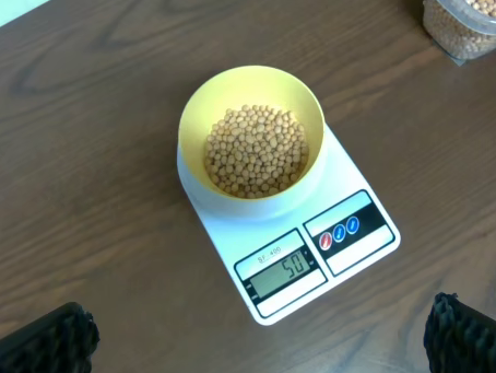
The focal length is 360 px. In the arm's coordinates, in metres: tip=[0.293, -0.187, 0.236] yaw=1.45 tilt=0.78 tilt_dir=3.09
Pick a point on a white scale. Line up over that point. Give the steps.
White scale: pixel (293, 254)
Going straight down, the gripper lands at: (275, 316)
Error right in the picture ≈ 0.016 m
Error up in the picture ≈ 0.054 m
Picture right, in the arm's axes = (cos(yaw), sin(yaw)) = (cos(1.45), sin(1.45)) = (0.121, 0.993)
Picture up, in the arm's axes = (-sin(yaw), cos(yaw)) = (-0.993, 0.121)
Move = error right × picture right + error up × picture up = 0.016 × (0.121, 0.993) + 0.054 × (-0.993, 0.121) = (-0.052, 0.022) m
Goal = tip + move = (0.293, -0.187) + (-0.052, 0.022) = (0.241, -0.165) m
Distance to move = √((-0.052)² + 0.022²) = 0.056 m
Lined up to begin with (within 0.02 m)? 0.056 ≥ 0.02, so no
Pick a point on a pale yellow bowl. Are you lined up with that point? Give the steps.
Pale yellow bowl: pixel (249, 85)
Going straight down, the gripper lands at: (275, 316)
Error right in the picture ≈ -0.022 m
Error up in the picture ≈ 0.197 m
Picture right, in the arm's axes = (cos(yaw), sin(yaw)) = (cos(1.45), sin(1.45)) = (0.121, 0.993)
Picture up, in the arm's axes = (-sin(yaw), cos(yaw)) = (-0.993, 0.121)
Move = error right × picture right + error up × picture up = -0.022 × (0.121, 0.993) + 0.197 × (-0.993, 0.121) = (-0.198, 0.002) m
Goal = tip + move = (0.293, -0.187) + (-0.198, 0.002) = (0.095, -0.185) m
Distance to move = √((-0.198)² + 0.002²) = 0.198 m
Lined up (within 0.02 m)? 0.198 ≥ 0.02, so no
